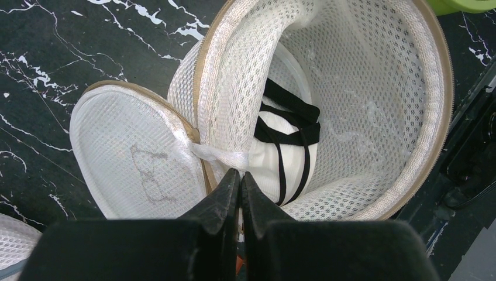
Give me the side offset to the laundry bag at (326, 70), measured from the fingertips. Reply in plain English. 7 centimetres right to line up with the laundry bag at (326, 70).
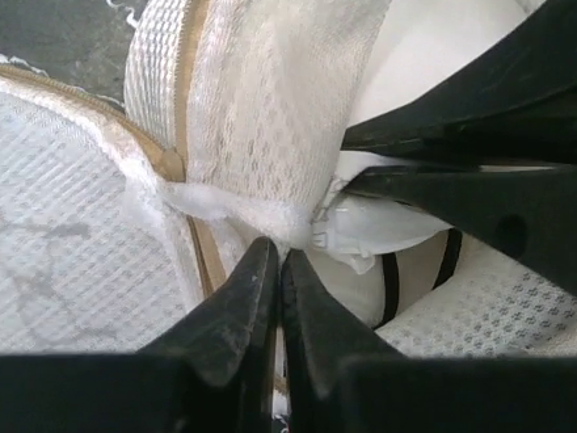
Give me the side offset to the laundry bag at (33, 219), measured from the fingertips. Reply in plain English. 8 centimetres left to line up with the laundry bag at (33, 219).
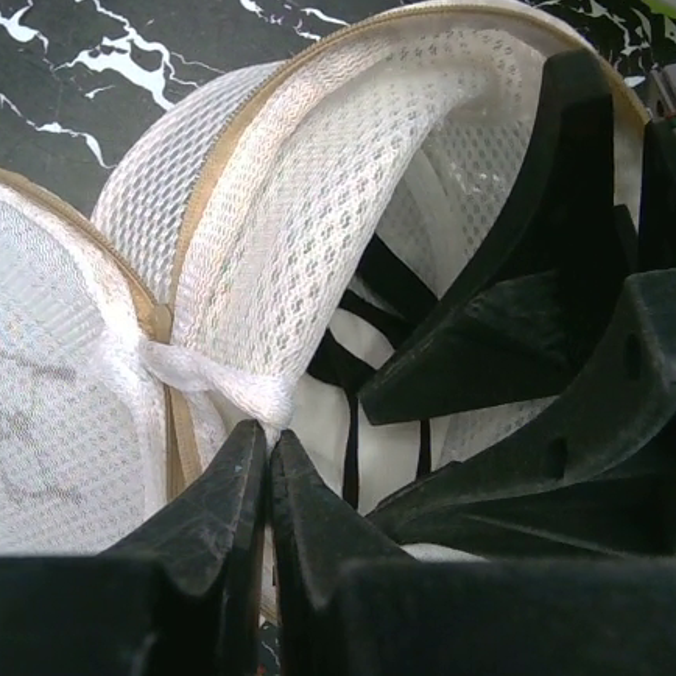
Give me the side offset to the bag at (61, 345), measured from the fingertips. Reply in plain English. 5 centimetres left to line up with the bag at (61, 345).
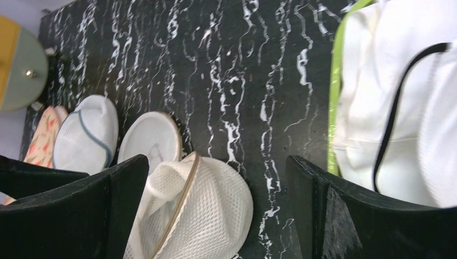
Give me the side offset to the thin black strap at (438, 48), measured from the fingertips. Reply in plain English. 12 centimetres right to line up with the thin black strap at (438, 48).
